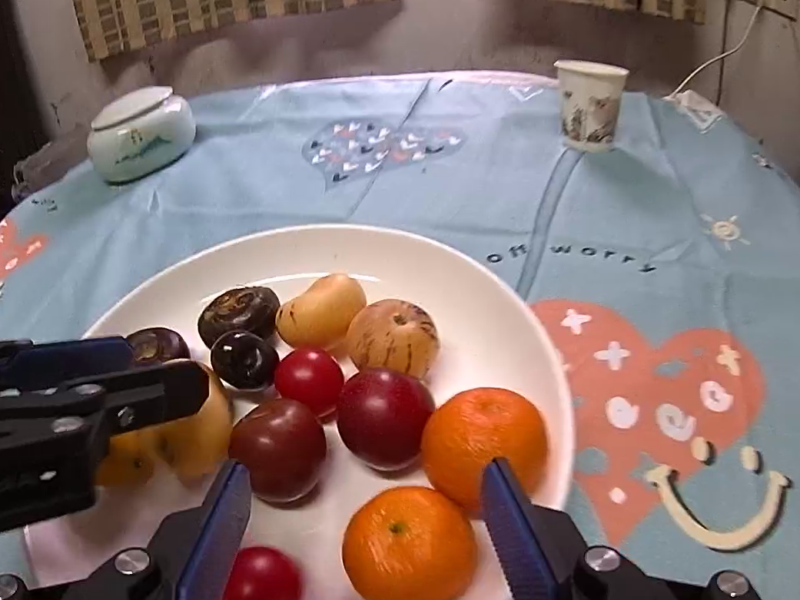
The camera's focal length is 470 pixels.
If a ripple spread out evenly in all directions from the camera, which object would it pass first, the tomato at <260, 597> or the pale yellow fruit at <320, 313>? The tomato.
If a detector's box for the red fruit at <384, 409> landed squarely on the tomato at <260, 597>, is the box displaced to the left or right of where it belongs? Left.
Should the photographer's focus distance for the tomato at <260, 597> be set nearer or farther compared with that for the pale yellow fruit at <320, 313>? Nearer.
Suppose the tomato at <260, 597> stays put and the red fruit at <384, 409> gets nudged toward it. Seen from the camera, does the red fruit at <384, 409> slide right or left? Left.
